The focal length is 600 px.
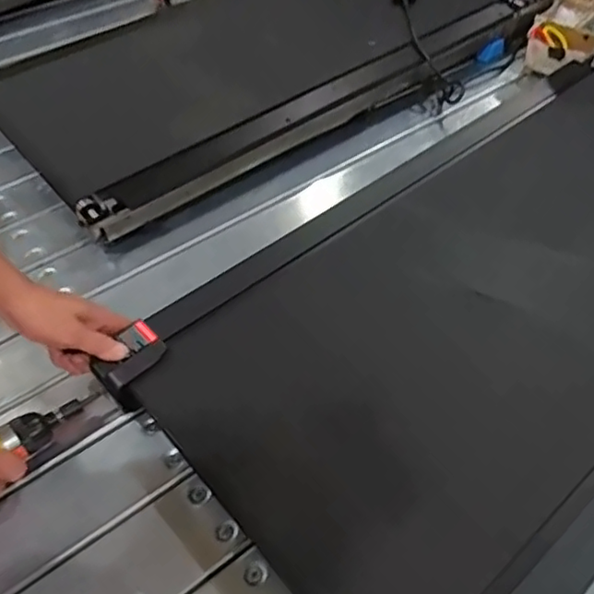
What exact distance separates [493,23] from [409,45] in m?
0.217

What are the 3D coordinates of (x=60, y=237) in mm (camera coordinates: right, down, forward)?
(-345, -87, 911)

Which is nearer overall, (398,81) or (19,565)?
(19,565)

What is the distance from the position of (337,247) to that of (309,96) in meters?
0.360

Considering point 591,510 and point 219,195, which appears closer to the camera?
point 591,510

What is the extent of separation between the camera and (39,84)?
1.124 metres

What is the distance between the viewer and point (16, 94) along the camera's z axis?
1113mm

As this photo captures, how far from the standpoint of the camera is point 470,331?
25.25 inches

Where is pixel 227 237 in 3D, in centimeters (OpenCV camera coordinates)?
(-10.3, -8.8, 90.9)

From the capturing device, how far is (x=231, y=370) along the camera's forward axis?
66.1cm

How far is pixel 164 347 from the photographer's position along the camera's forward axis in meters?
0.659

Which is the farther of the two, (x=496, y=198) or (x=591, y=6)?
(x=591, y=6)

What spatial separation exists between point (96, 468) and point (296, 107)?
617 millimetres

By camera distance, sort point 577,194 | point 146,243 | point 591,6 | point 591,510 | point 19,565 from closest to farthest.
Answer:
point 591,510, point 19,565, point 577,194, point 146,243, point 591,6

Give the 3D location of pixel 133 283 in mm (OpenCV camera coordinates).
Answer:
(-220, -18, 834)

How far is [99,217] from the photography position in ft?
2.840

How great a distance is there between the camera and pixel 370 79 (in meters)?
1.033

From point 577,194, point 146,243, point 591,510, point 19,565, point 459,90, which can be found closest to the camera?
point 591,510

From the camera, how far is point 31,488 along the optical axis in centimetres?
64.0

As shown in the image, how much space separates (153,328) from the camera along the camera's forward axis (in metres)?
0.682

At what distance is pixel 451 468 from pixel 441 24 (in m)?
0.993

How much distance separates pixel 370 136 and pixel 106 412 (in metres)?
0.633

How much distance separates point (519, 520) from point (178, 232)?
614mm
